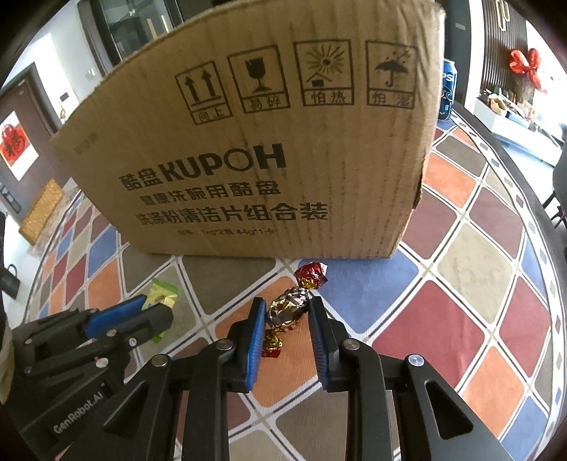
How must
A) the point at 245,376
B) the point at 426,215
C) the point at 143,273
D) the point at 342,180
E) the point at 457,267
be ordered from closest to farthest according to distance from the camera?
the point at 245,376 < the point at 342,180 < the point at 457,267 < the point at 426,215 < the point at 143,273

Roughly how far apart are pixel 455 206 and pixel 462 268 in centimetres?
6.5

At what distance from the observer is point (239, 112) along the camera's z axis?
0.216 feet

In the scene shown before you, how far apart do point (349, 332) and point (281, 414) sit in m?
0.07

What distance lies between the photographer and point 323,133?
70mm

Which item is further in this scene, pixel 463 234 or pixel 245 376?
pixel 463 234

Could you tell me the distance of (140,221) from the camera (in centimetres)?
13.7

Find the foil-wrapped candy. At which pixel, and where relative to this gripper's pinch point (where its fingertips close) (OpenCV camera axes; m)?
(288,310), offset (0.000, -0.003, -0.021)

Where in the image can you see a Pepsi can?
(447, 89)

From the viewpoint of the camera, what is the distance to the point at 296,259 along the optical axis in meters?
0.16

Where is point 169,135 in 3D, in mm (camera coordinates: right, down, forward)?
(-49, -46, 74)

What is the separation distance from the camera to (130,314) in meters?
0.12

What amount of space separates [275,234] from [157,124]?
8.9 cm

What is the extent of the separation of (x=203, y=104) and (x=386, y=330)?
150 mm

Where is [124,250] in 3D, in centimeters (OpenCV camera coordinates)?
(-19.0, 0.8, 20.6)

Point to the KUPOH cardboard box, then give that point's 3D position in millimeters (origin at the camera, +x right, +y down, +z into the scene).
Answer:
[255,149], at (-12, -37, 80)

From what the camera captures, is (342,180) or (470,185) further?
(470,185)

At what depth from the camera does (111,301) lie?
0.17 m

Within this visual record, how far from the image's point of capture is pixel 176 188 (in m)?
0.10

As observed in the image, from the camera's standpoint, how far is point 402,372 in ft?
0.21
